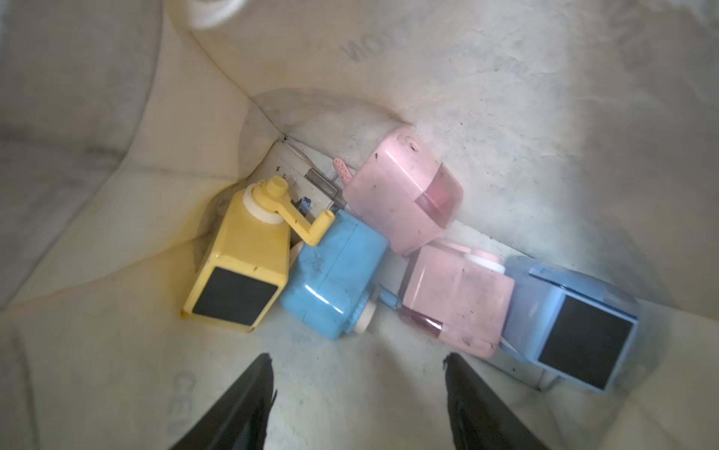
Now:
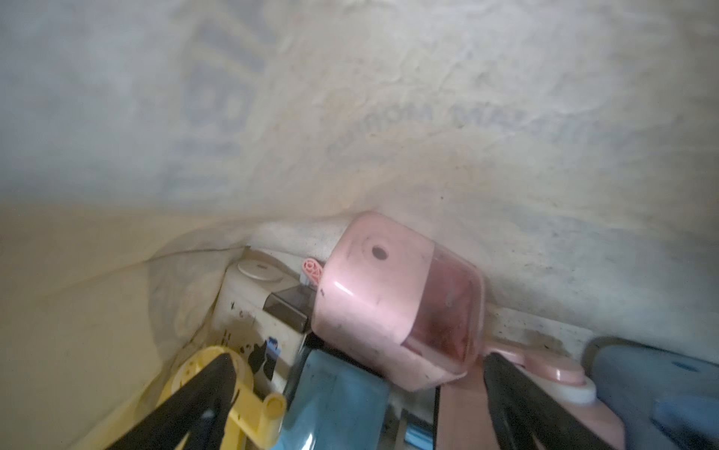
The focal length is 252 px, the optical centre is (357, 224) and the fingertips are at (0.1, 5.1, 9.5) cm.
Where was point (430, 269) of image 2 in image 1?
[438, 169]
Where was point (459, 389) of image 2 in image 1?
[434, 247]
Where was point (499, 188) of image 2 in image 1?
[498, 119]
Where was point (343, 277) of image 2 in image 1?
[392, 149]
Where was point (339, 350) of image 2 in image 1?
[358, 214]
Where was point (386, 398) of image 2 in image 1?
[384, 249]
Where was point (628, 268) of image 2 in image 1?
[542, 188]
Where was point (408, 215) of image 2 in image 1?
[432, 136]
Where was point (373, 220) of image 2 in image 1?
[410, 131]
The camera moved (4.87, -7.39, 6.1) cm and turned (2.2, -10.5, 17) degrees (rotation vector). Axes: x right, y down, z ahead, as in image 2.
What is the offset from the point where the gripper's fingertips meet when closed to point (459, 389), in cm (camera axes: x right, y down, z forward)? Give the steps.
Match in image 1: (434, 247)
Lens distortion: small
With the camera's turn undone = (434, 247) rotated by (-2.2, 10.5, -17) degrees = (493, 226)
Shift in y = 226 - 389 = -163 px
Pixels from centre = 226 - 224 = 2 px
Depth = (focal length * move down - pixels from centre * move ahead) / shift = (252 * (-7.39) - 2 * 6.1) / (-163) = (-1862.28 - 12.2) / (-163) = -1874.48 / (-163) = 11.5 cm
Right of the camera ≈ 4.6 cm
Down from the camera ≈ 7.0 cm
From the fingertips = (right, down, depth) - fingertips = (4.6, 7.0, 11.5) - (0.1, 5.1, 9.5) = (4.5, 1.9, 2.0) cm
Would the fingertips close on that exact spot? no
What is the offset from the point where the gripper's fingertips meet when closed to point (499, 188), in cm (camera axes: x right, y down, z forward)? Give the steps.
Match in image 1: (498, 119)
Lens distortion: small, but non-square pixels can throw off triangulation
Depth by eye ≈ 8.3 cm
Right of the camera = (x - centre x) * depth / focal length = (499 - 357) * 8.3 / 252 = 4.7 cm
Down from the camera = (y - centre y) * depth / focal length = (188 - 224) * 8.3 / 252 = -1.2 cm
From the fingertips = (right, down, depth) - fingertips = (4.7, -1.2, 8.3) - (0.1, 5.1, 9.5) = (4.6, -6.3, -1.2) cm
Would the fingertips close on that exact spot? no
